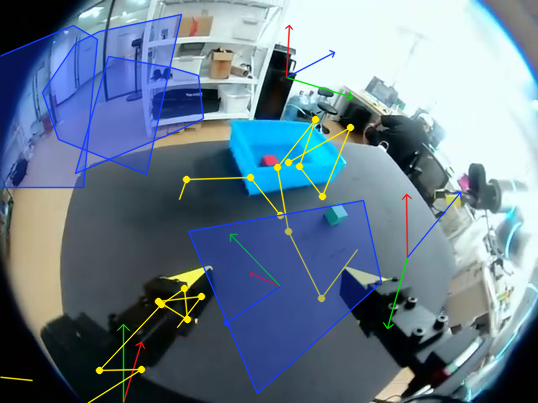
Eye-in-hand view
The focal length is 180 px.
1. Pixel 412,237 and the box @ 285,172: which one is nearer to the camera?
The box @ 285,172 is closer.
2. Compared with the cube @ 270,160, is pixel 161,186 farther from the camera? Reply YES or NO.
NO.
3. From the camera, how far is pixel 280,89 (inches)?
Roughly 67.5 in.
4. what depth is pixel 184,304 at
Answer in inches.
About 2.5 in from the camera.
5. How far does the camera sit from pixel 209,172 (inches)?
13.4 in.
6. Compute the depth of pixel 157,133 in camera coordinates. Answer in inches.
I'd estimate 52.9 in.
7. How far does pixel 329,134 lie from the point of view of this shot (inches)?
Around 89.9 in.
